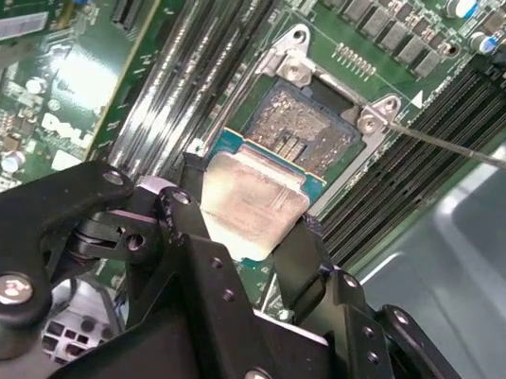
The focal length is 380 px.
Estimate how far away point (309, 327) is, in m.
0.110
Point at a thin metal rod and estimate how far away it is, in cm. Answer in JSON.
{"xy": [464, 150], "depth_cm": 14.0}
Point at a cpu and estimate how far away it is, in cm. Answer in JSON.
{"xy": [252, 199], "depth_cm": 14.3}
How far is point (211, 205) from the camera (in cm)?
14.5
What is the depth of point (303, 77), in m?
0.170
